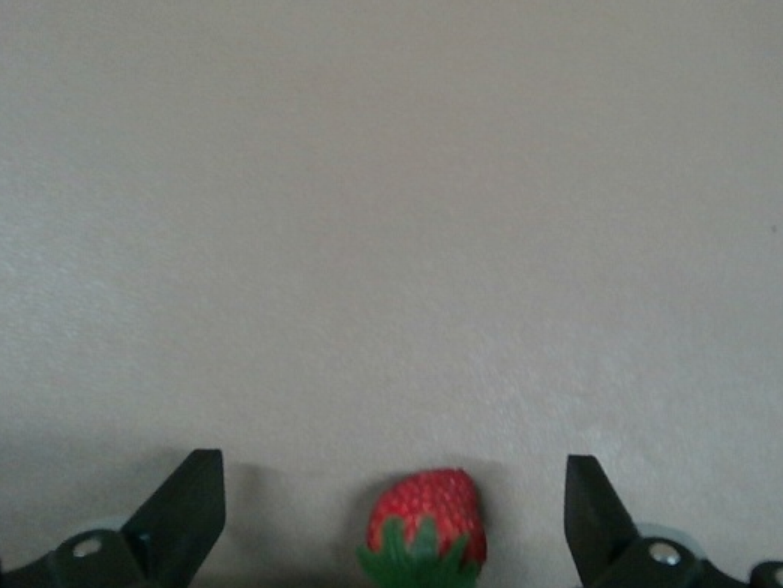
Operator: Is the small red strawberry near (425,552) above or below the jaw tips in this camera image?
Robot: below
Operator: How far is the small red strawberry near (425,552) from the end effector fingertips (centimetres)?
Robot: 2.3 cm
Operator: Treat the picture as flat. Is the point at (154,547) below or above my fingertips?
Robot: below
